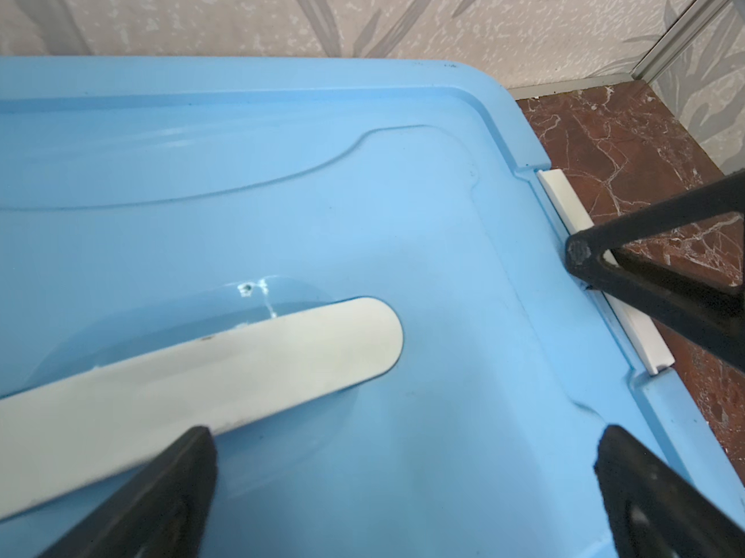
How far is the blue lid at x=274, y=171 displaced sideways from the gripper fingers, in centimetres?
Just about 4.7 centimetres to the left.
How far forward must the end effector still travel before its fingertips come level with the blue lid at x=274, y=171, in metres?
Still 0.078 metres.
